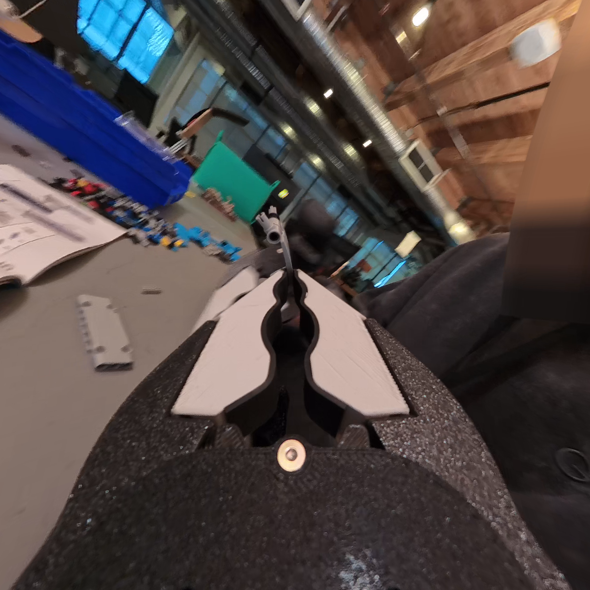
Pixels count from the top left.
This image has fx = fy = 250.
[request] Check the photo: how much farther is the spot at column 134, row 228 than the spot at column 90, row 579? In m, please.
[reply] about 0.326 meters
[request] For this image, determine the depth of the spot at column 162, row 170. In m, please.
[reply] about 0.455 meters
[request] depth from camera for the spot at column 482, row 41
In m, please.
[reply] about 2.388 meters
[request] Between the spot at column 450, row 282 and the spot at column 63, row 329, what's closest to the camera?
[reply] the spot at column 63, row 329
